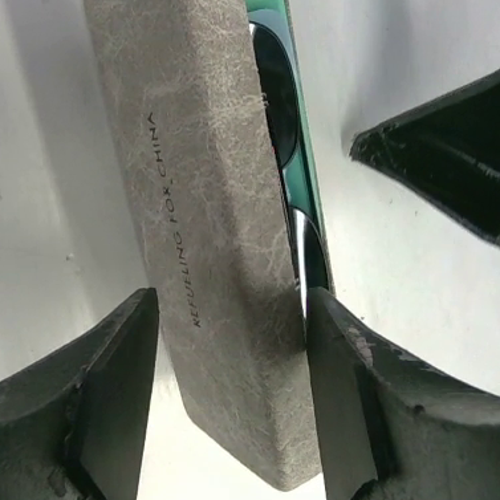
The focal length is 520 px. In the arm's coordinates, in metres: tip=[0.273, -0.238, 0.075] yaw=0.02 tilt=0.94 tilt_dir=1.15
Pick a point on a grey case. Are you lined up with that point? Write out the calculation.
Grey case: pixel (166, 11)
Where the gripper would land, going straight down: (229, 299)
Offset right in the picture ~ -0.024 m
Offset up in the picture ~ 0.073 m
Picture right, in the arm's axes = (cos(yaw), sin(yaw)) = (cos(0.02), sin(0.02)) = (1.000, 0.020)
Picture up, in the arm's axes = (-sin(yaw), cos(yaw)) = (-0.020, 1.000)
Move = offset right * picture right + offset up * picture up = -0.024 * (1.000, 0.020) + 0.073 * (-0.020, 1.000) = (-0.025, 0.073) m
New position = tip + move = (0.273, -0.238) + (-0.025, 0.073) = (0.248, -0.165) m
Distance to move = sqrt((-0.025)**2 + 0.073**2) = 0.077 m
Lined up (within 0.02 m)? 0.077 >= 0.02, so no
